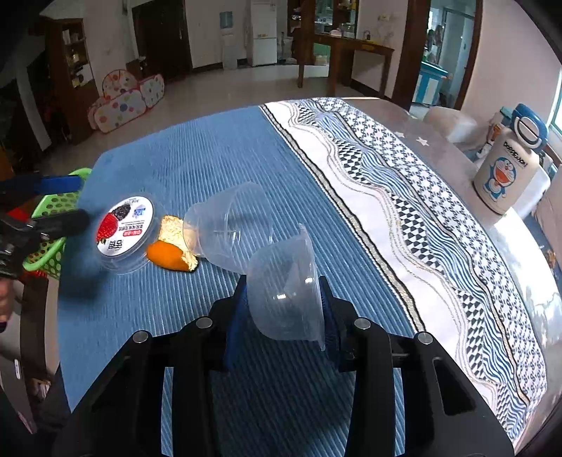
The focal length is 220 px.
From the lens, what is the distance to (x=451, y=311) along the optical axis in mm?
138

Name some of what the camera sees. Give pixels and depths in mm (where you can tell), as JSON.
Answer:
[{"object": "orange peel", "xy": [172, 253], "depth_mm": 152}, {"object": "cartoon-printed white bottle", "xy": [506, 169]}, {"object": "round lidded tub", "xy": [125, 229], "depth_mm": 168}, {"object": "spotted play tent", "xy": [126, 98], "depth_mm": 1821}, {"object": "blue tablecloth", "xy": [218, 158], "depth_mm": 253}, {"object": "wooden table", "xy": [351, 46], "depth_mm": 1475}]

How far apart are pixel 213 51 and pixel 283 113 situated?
4539mm

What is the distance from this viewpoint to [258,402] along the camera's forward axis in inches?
4.15

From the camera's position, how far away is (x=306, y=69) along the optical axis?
3118 millimetres

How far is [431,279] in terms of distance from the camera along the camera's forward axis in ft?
0.51

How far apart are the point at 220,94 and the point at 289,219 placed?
2.82m

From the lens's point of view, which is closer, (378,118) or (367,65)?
(378,118)

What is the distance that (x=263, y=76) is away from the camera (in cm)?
275.7

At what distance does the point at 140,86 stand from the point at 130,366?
121.89 inches

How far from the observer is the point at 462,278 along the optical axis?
15.5 centimetres

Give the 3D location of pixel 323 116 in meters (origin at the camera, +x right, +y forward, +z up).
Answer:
(0.065, 0.319, 0.181)

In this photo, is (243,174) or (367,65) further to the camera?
(367,65)

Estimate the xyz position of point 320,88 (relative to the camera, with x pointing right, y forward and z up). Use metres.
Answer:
(0.477, 2.397, 1.814)

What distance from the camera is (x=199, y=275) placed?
0.16 meters

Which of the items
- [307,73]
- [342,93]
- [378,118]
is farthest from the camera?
[307,73]

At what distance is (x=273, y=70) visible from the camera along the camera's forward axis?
3.03 meters

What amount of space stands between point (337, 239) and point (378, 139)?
19.5 centimetres
